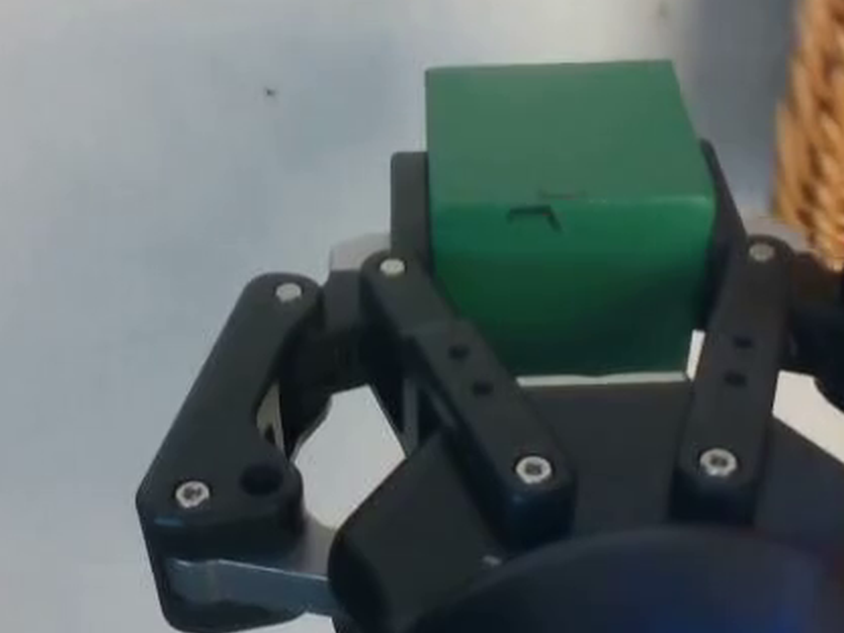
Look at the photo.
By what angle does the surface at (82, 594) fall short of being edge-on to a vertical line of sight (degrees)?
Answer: 90
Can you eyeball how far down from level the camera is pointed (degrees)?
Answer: 50
